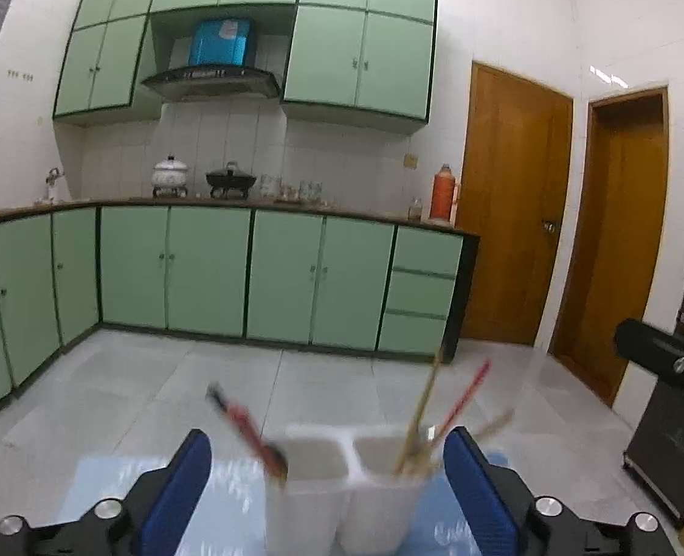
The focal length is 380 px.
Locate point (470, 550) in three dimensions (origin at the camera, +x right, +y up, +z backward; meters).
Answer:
(0.149, -0.294, -0.314)

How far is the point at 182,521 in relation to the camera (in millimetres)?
76

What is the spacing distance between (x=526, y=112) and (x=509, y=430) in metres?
2.189

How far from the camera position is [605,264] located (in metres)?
2.242

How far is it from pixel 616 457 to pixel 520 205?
1.811m

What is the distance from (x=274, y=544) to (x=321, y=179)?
2281 millimetres

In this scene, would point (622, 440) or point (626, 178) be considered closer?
point (622, 440)

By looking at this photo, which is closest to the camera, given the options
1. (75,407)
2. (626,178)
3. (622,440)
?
(75,407)

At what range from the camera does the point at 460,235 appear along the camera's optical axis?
193.4cm

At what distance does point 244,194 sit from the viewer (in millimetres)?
2124

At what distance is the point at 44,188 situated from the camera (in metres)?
1.809

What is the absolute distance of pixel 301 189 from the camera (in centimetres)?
198.1

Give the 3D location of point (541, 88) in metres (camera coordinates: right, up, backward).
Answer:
(1.504, 1.496, -2.283)

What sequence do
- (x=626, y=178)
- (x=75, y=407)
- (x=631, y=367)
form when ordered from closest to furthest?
1. (x=75, y=407)
2. (x=631, y=367)
3. (x=626, y=178)

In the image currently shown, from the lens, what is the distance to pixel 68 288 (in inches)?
61.93

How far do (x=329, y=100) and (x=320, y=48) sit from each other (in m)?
0.322

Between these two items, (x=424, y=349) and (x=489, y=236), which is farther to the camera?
(x=489, y=236)

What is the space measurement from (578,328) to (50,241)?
3.469m

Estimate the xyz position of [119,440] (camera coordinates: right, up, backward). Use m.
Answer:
(-0.790, -0.550, -1.053)

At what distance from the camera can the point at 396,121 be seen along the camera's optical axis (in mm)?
2017

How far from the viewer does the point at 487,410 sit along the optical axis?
1.638 metres

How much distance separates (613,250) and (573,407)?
3.971 ft

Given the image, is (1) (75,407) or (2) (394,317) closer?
(1) (75,407)
